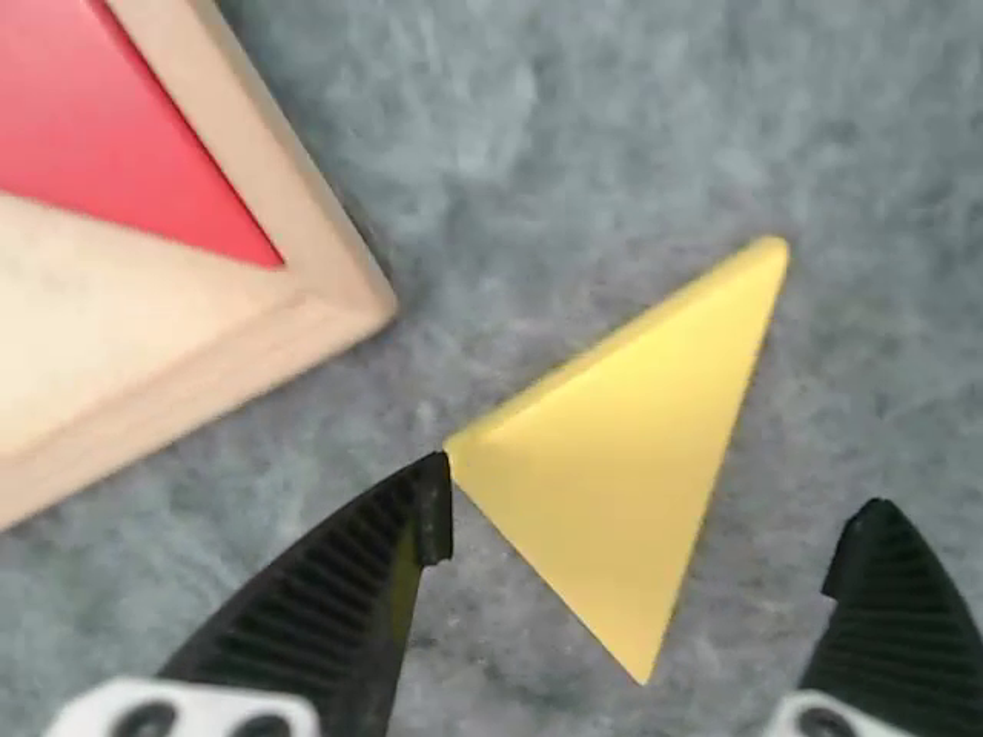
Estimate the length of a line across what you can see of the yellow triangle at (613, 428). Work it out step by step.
Actual size ≈ 3.9 cm
Edge pixels: (517, 396), (719, 463)
Size in pixels = √((719 - 517)² + (463 - 396)²) = 213 px
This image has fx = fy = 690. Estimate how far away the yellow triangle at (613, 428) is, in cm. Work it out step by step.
Depth = focal length · actual size / size in pixels = 690 · 3.9 / 213 = 12.6 cm
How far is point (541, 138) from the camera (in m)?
0.108
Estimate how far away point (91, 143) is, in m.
0.101
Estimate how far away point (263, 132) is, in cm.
10.0
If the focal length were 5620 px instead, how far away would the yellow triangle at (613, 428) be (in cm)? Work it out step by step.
Depth = focal length · actual size / size in pixels = 5620 · 3.9 / 213 = 102.9 cm
